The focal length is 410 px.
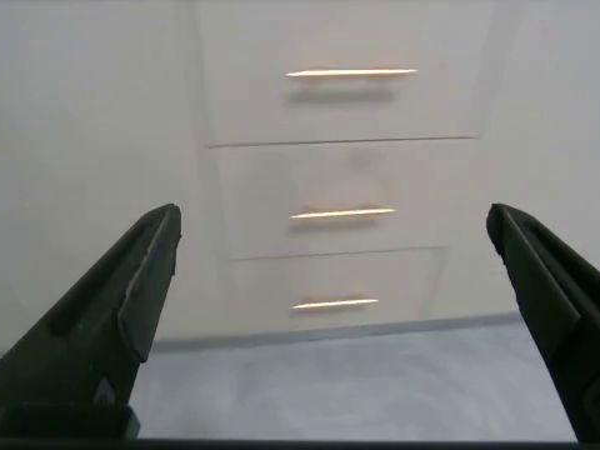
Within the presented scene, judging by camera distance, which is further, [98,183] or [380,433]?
[380,433]

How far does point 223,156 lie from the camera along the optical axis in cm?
62.1

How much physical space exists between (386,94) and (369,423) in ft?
2.12

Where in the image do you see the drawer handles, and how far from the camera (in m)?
(349, 75), 0.560 m

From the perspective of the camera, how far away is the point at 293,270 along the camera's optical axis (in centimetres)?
80.5

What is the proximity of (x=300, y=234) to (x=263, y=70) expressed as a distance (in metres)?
0.30

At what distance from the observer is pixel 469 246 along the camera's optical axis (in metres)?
0.82

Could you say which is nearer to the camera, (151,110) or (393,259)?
(151,110)

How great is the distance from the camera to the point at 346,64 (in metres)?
0.55

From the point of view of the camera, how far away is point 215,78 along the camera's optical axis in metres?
0.54

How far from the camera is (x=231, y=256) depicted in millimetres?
762

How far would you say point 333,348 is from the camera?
0.96m

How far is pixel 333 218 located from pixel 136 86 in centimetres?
37.3

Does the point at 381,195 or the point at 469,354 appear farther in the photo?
the point at 469,354

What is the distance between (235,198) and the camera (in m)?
0.67

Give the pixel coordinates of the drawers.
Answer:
[345,175]

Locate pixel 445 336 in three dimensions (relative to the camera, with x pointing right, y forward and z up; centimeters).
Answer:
(35.7, 98.6, -27.4)

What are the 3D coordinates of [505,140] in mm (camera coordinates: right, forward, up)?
(340, 660, 139)

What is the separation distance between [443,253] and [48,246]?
0.73 meters
